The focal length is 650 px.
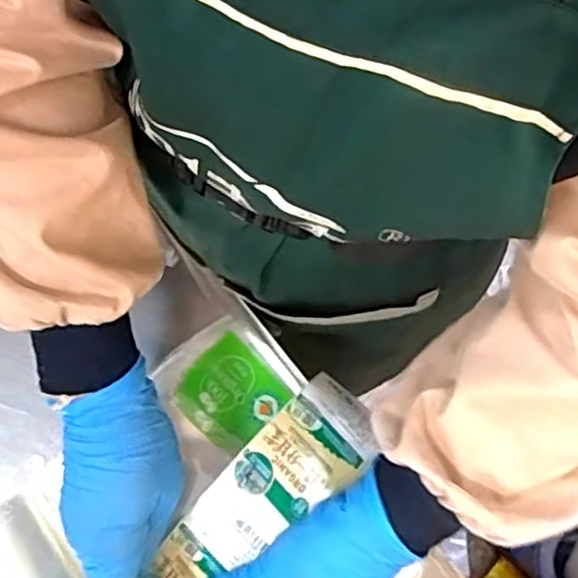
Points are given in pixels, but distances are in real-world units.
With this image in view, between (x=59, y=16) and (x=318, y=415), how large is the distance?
1.000 feet

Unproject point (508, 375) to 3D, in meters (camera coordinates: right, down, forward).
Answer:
(0.108, 0.040, 0.336)

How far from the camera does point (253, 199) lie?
31.6cm

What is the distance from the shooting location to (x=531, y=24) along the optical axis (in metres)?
0.203

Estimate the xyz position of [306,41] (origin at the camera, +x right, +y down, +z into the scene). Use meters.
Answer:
(0.007, -0.090, 0.224)

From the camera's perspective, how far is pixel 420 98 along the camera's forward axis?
0.784 feet

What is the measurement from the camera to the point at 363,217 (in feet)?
0.984

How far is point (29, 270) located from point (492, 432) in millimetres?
263

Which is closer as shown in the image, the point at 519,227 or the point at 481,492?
the point at 519,227

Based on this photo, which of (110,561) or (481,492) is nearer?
(481,492)

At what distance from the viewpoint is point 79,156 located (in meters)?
0.346

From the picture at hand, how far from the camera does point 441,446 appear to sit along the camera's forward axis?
1.185 feet

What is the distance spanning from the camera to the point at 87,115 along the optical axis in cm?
35.9

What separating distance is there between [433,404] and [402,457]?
33 millimetres

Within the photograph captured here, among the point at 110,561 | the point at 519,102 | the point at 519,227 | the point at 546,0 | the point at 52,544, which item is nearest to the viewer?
the point at 546,0

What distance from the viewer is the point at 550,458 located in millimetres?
347

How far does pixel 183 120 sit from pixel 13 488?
324 mm

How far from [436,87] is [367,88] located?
2.6 centimetres

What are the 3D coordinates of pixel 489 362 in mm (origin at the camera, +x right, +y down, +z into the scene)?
(102, 34, 344)

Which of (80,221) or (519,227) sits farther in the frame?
(80,221)

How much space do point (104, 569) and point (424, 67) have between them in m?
0.333

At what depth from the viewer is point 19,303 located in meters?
0.360

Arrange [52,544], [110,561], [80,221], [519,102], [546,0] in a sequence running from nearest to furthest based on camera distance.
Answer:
[546,0]
[519,102]
[80,221]
[110,561]
[52,544]
